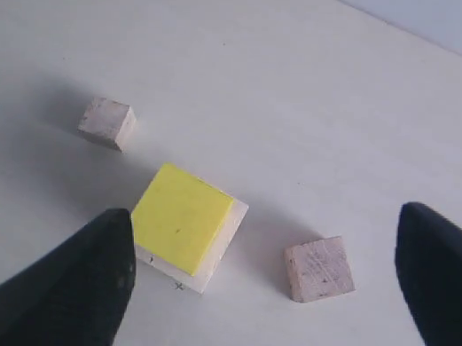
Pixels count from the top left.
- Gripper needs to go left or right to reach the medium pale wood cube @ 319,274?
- Right
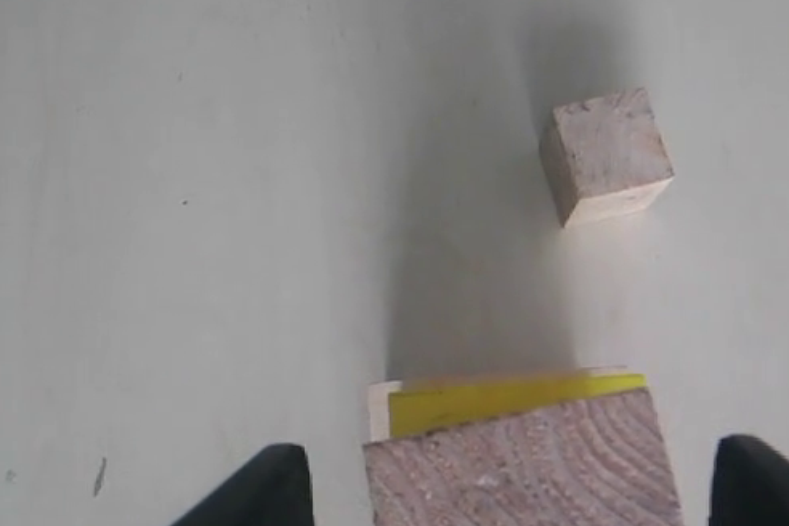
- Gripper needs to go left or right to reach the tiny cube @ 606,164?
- Right
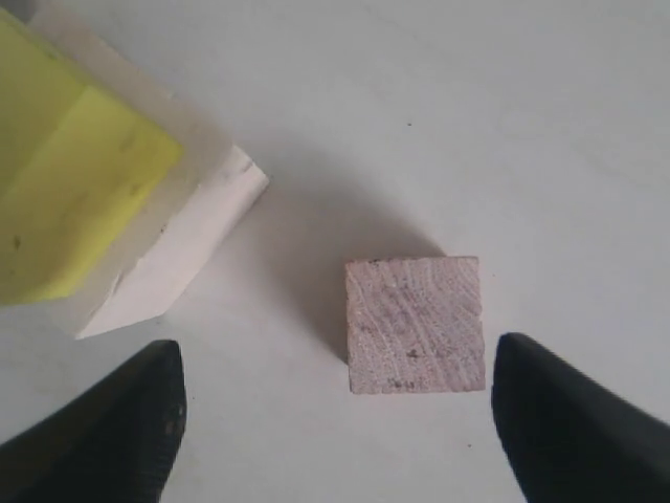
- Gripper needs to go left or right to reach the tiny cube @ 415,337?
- Right
